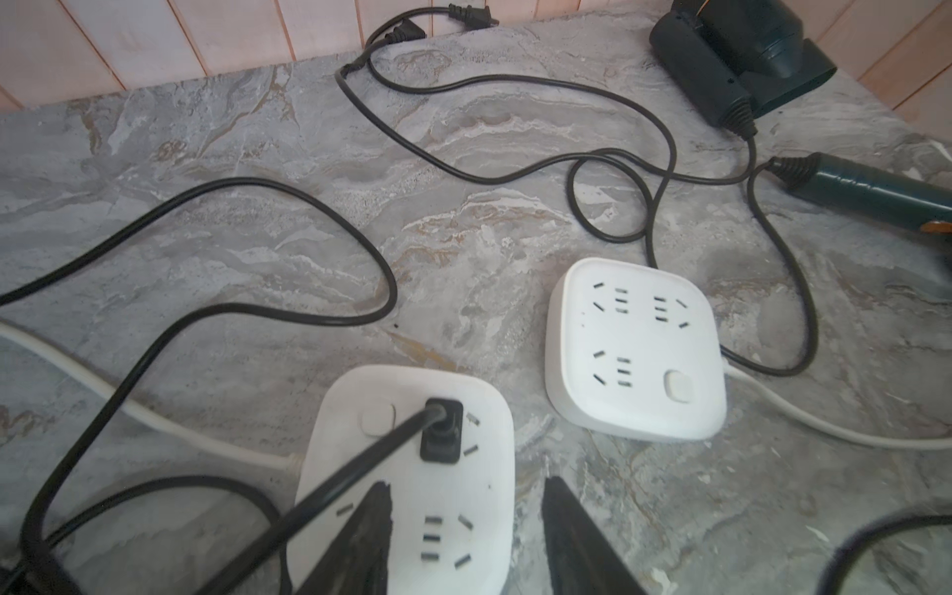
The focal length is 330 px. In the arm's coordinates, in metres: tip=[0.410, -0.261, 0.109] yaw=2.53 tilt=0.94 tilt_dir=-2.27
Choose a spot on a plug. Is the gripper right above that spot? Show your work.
Plug: at (474, 19)
Where the gripper would land: (452, 489)
Error right in the image ≈ 0.018 m
Error up in the image ≈ 0.412 m
Image right, in the arm's axes = (cos(yaw), sin(yaw)) = (cos(2.53), sin(2.53)) = (-0.819, 0.574)
Image up, in the arm's axes = (-sin(yaw), cos(yaw)) = (-0.574, -0.819)
Move = error right × image right + error up × image up = 0.018 × (-0.819, 0.574) + 0.412 × (-0.574, -0.819) = (-0.251, -0.327) m
New position = tip + move = (0.410, -0.261) + (-0.251, -0.327) = (0.159, -0.588) m
Distance to move = √((-0.251)² + (-0.327)²) = 0.412 m
Lined up (within 0.02 m)? 0.412 ≥ 0.02, so no
